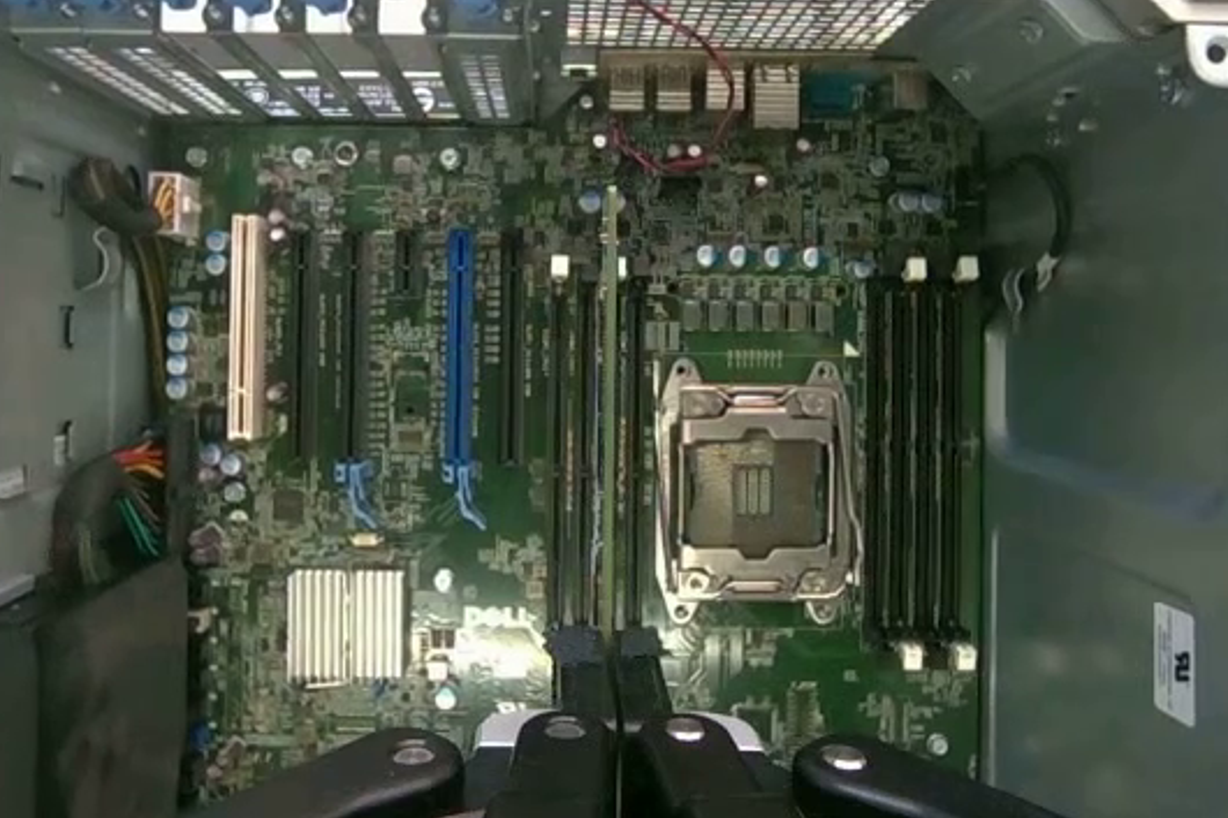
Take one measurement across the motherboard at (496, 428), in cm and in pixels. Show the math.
True span: about 30.5 cm
Edge pixels: (202, 440), (978, 410)
Apparent span = sqrt((978 - 202)^2 + (440 - 410)^2) = 777 px
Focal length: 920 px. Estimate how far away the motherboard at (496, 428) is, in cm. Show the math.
Distance from the camera = focal length * true span / apparent span = 920 * 30.5 / 777 = 36.1 cm
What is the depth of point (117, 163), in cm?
33.1
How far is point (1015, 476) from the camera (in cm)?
34.0
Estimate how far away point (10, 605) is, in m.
0.257
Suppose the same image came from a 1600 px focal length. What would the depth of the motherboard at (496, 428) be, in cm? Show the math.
Distance from the camera = focal length * true span / apparent span = 1600 * 30.5 / 777 = 62.8 cm
